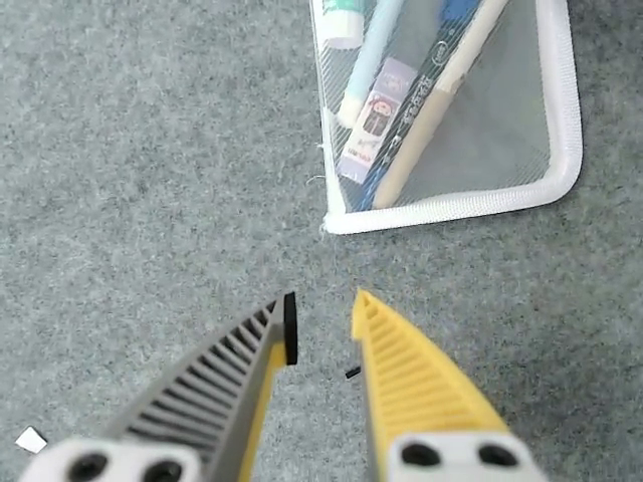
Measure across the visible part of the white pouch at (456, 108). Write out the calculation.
Actual size ~ 12.7 cm
Edges: (322, 117), (578, 101)
Size in pixels = sqrt((578 - 322)**2 + (117 - 101)**2) = 256 px
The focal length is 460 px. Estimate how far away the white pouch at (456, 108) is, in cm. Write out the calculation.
Depth = focal length * actual size / size in pixels = 460 * 12.7 / 256 = 22.8 cm
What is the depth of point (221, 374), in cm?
9.8
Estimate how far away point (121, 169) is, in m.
0.251
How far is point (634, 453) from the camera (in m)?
0.242
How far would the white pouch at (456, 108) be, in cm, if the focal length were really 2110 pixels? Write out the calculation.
Depth = focal length * actual size / size in pixels = 2110 * 12.7 / 256 = 104.7 cm
